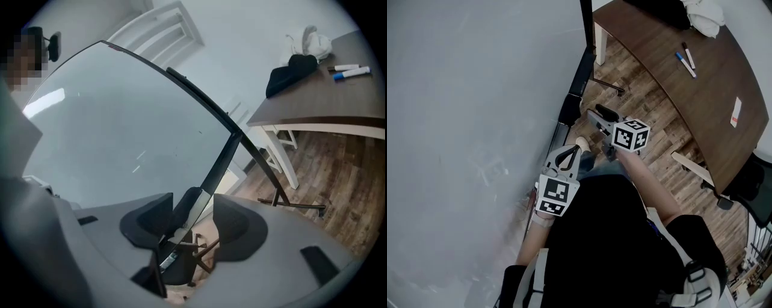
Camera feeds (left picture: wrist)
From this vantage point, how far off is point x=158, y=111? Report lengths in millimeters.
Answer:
219
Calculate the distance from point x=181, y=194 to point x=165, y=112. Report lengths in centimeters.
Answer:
21.2
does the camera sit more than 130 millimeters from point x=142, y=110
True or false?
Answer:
True
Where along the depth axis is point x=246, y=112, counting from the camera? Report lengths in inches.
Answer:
36.9
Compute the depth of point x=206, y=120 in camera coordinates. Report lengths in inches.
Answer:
10.3
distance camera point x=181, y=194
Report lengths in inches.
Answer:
7.8
